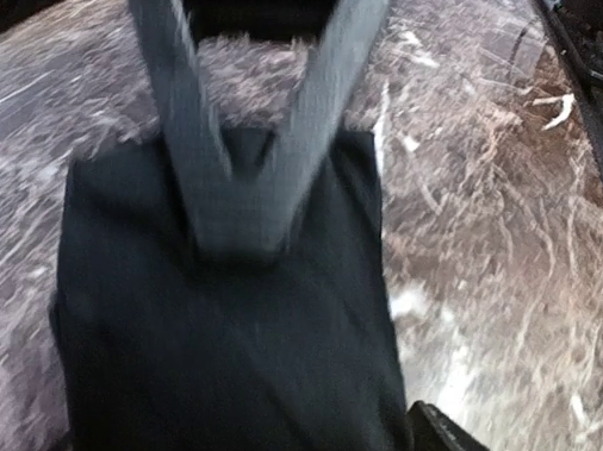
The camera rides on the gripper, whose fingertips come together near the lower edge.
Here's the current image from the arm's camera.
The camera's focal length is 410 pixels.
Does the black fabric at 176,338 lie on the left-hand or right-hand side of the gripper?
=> left
